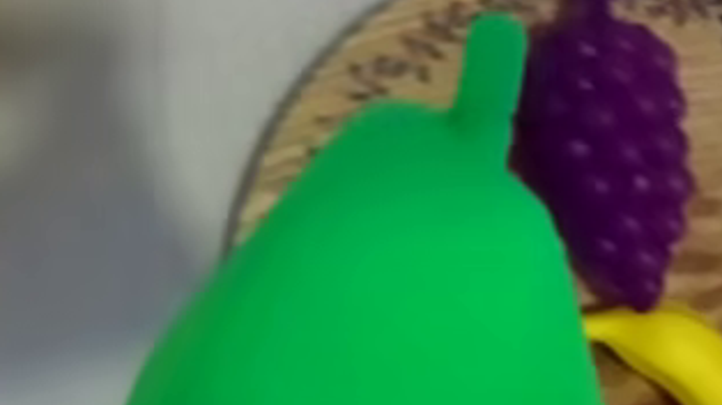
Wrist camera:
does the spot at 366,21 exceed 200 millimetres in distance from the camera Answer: yes
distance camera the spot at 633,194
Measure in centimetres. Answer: about 35.2 centimetres
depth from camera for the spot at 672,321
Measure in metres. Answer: about 0.374 metres
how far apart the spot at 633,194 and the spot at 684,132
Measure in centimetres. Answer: about 3.9 centimetres
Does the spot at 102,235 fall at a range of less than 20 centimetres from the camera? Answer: no
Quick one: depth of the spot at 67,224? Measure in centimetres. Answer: about 36.5 centimetres
